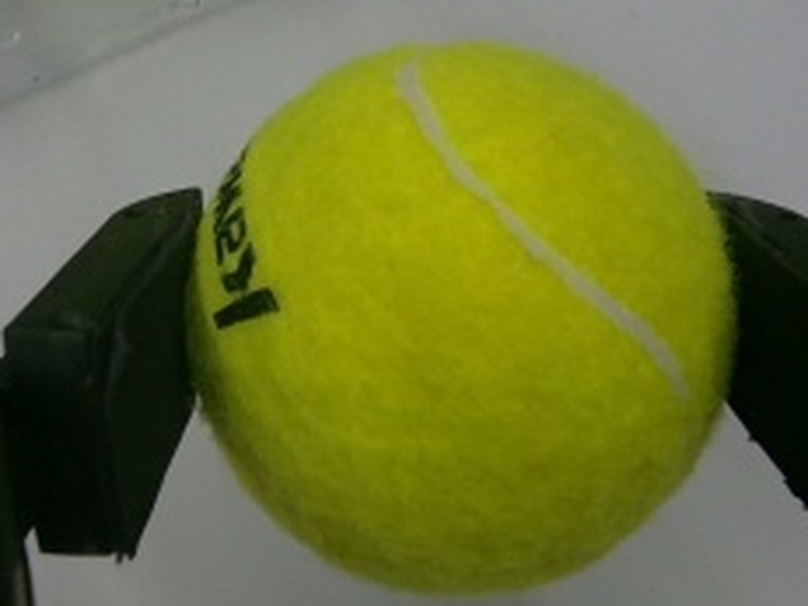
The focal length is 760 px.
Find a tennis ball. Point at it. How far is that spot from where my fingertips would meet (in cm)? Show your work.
Where the fingertips would meet: pixel (447, 239), depth ≈ 11.2 cm
Tennis ball: pixel (463, 292), depth ≈ 6.9 cm
Forward = object depth - fingertip depth = 6.9 - 11.2 = -4.3 cm
Right of the fingertips ≈ -0.2 cm
Down from the fingertips ≈ 0.2 cm
Straight-line distance = sqrt(forward^2 + right^2 + down^2) = sqrt((-4.3)^2 + (-0.2)^2 + 0.2^2) = 4.3 cm
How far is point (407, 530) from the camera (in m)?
0.072
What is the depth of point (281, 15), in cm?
21.2
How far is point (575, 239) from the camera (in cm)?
7.1
